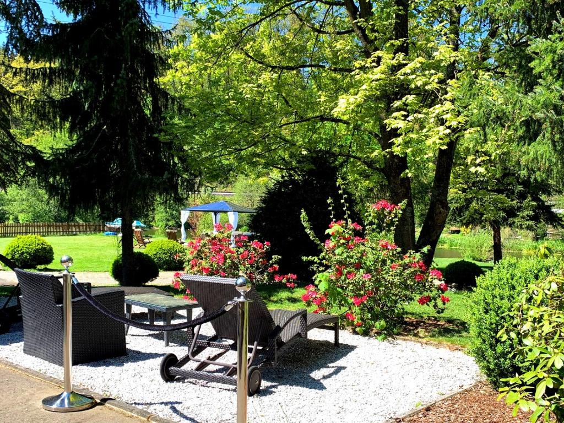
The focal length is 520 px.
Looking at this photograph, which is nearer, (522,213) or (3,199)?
(522,213)

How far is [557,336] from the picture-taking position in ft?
9.00

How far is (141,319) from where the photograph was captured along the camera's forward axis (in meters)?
7.52

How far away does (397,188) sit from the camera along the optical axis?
36.9ft

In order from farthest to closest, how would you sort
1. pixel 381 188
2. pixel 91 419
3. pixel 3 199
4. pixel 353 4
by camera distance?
pixel 3 199 → pixel 381 188 → pixel 353 4 → pixel 91 419

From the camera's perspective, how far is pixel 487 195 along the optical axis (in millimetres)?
13477

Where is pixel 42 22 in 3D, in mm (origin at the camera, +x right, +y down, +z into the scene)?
(-4966, -3926, 10836)

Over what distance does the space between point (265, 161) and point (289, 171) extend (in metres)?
0.62

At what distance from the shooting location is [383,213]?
8.05m

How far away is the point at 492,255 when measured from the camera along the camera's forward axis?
23.4 m

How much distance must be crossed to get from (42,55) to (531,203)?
14.4 m

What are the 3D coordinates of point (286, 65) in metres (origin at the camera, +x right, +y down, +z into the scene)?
(0.10, -3.68, 13.12)

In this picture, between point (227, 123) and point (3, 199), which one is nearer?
point (227, 123)

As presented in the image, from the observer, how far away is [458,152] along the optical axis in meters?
13.7

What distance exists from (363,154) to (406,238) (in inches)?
163

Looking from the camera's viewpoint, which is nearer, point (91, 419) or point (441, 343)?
point (91, 419)

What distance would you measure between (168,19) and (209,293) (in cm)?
1906

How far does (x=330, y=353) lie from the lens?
571 cm

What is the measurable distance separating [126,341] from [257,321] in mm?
2346

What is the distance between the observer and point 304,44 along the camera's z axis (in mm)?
13477

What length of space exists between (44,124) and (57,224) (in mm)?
24515

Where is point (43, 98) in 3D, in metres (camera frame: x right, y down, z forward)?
(-5.87, -2.78, 12.84)

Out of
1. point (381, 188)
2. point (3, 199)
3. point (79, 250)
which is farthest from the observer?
point (3, 199)
